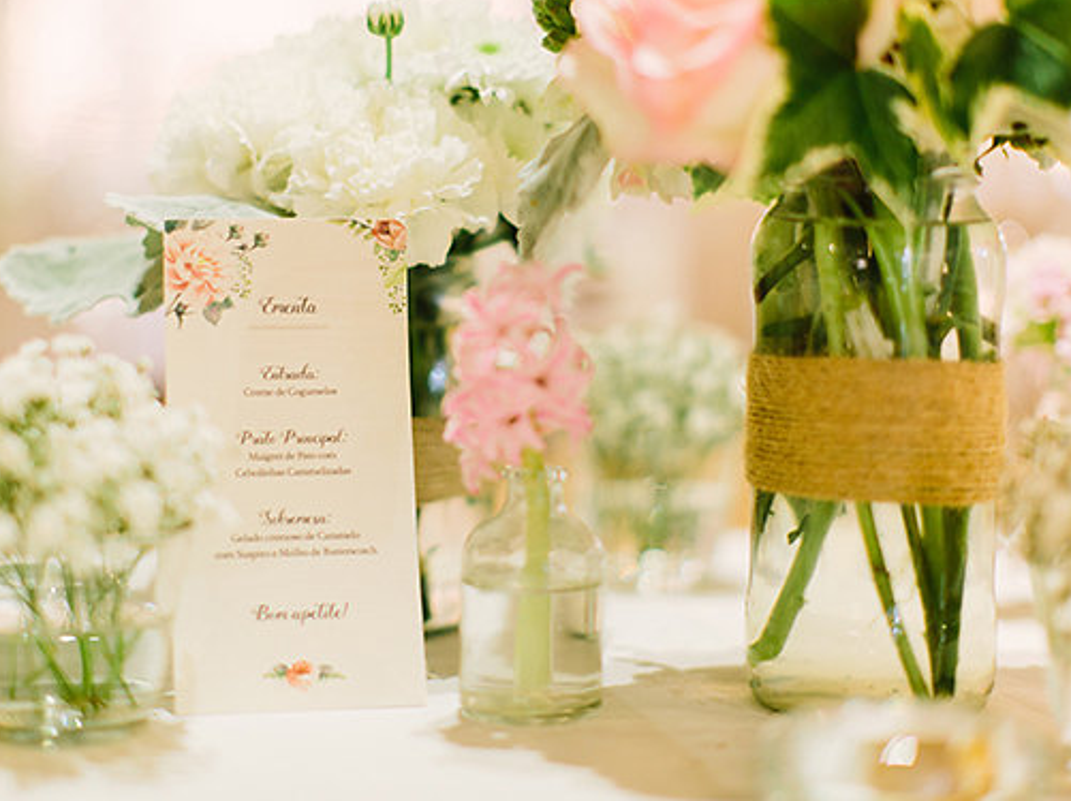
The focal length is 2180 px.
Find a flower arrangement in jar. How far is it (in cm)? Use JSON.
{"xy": [533, 515], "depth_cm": 76.3}
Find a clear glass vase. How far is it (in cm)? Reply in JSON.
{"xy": [875, 443], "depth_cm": 72.8}
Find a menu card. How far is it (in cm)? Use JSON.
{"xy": [298, 466], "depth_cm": 78.9}
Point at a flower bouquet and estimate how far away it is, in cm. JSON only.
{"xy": [345, 156], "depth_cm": 80.3}
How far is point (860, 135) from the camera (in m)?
0.683
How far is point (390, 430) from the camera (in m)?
0.797
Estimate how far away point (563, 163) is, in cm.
76.9
